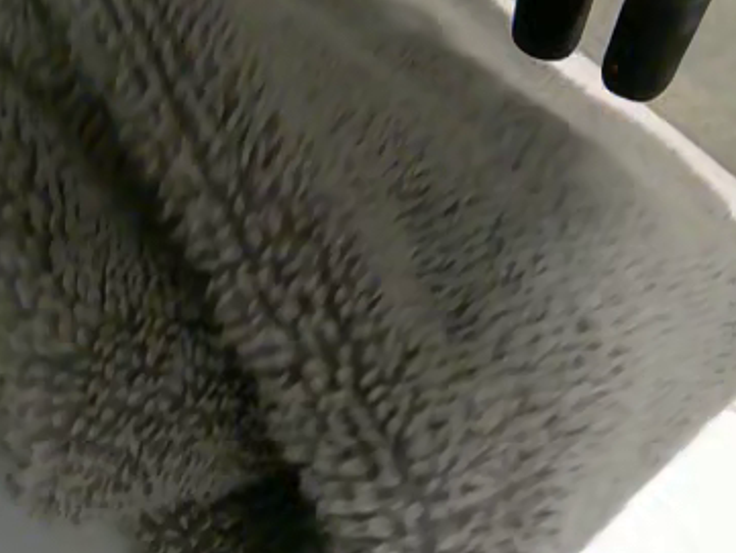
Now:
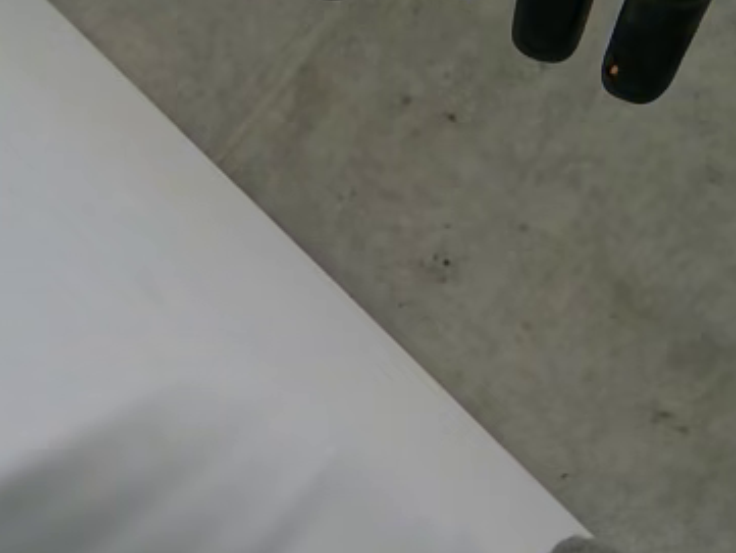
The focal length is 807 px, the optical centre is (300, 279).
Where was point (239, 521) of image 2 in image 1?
out of view
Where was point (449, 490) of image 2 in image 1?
out of view
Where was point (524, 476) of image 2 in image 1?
out of view
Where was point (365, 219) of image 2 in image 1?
out of view
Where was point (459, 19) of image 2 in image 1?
out of view
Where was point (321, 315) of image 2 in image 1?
out of view
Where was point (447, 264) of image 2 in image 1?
out of view
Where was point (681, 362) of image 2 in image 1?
out of view
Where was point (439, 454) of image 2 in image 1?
out of view
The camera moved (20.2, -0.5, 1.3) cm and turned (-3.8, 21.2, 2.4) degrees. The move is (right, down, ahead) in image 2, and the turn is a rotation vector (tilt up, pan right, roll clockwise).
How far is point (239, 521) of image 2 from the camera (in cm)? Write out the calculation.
In image 1: out of view, so can't triangulate
Estimated depth ≈ 35.3 cm
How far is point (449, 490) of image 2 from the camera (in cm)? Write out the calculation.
In image 1: out of view, so can't triangulate
Estimated depth ≈ 51.9 cm
